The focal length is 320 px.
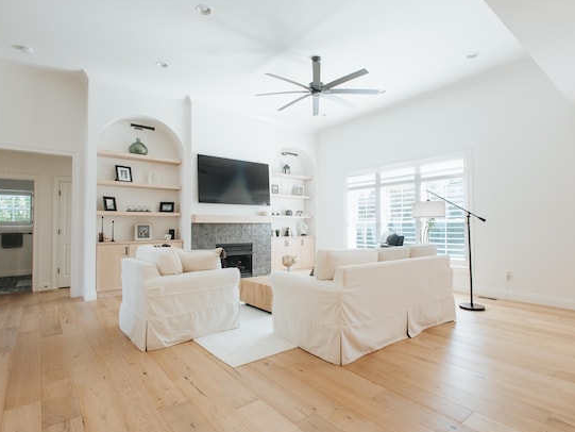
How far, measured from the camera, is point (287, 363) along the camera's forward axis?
8.29 feet

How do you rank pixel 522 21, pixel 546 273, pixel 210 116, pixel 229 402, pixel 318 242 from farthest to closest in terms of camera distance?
pixel 318 242 → pixel 210 116 → pixel 546 273 → pixel 522 21 → pixel 229 402

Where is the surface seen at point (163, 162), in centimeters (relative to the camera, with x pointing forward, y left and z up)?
(575, 224, 97)

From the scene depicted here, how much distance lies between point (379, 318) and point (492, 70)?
4152 mm

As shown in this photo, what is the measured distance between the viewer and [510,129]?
14.8 feet

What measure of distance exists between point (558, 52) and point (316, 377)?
340cm

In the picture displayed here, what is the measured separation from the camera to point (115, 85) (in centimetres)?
510

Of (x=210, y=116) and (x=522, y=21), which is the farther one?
(x=210, y=116)

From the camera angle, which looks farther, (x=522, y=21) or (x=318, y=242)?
(x=318, y=242)

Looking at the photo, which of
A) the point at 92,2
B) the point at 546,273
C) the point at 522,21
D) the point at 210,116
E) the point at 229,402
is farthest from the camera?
the point at 210,116

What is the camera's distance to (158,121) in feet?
18.3

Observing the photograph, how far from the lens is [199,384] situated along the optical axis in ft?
7.23

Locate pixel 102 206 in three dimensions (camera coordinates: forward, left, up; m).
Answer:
(5.23, 3.02, 0.15)

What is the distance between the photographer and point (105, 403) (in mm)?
1987

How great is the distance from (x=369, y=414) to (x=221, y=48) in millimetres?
4170

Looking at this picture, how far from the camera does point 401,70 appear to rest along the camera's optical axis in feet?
15.1

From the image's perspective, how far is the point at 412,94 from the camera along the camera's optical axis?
5479mm

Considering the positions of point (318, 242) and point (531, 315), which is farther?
point (318, 242)

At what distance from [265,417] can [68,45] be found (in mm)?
4760

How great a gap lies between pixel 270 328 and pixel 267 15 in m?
3.32

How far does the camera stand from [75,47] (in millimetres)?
4072

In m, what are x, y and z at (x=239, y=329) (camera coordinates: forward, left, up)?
(3.31, 0.50, -1.18)

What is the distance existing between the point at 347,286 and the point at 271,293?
1.55m
